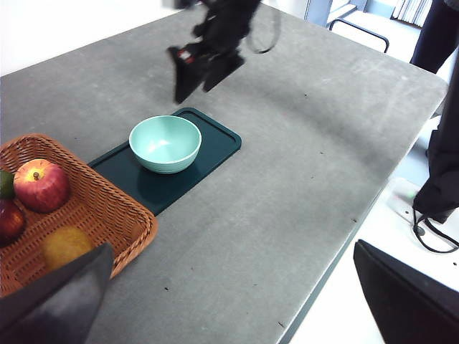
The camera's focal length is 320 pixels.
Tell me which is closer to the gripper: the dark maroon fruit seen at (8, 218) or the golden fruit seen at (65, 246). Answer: The golden fruit is nearest.
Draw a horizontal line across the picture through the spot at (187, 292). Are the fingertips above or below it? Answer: In the picture, the fingertips are above the spot at (187, 292).
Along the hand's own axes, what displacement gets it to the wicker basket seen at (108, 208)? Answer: It's 18.6 cm left, 14.5 cm down and 32.4 cm forward in the gripper's frame.
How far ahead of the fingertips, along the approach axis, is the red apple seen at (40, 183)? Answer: Around 31.4 cm to go.
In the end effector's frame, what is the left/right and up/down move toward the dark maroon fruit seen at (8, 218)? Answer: You'd move 30.0 cm left and 13.8 cm down.
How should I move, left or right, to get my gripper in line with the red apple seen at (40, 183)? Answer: Looks like left.
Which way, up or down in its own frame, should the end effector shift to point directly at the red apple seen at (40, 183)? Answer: For pointing at the red apple seen at (40, 183), the required vertical shift in the tool frame is down.
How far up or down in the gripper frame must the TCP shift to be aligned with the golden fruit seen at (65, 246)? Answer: The gripper's vertical error to the golden fruit seen at (65, 246), expressed in its own frame, is 15.9 cm down.
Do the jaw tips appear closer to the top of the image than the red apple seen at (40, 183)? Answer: No.
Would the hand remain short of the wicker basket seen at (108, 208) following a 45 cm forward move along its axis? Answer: No
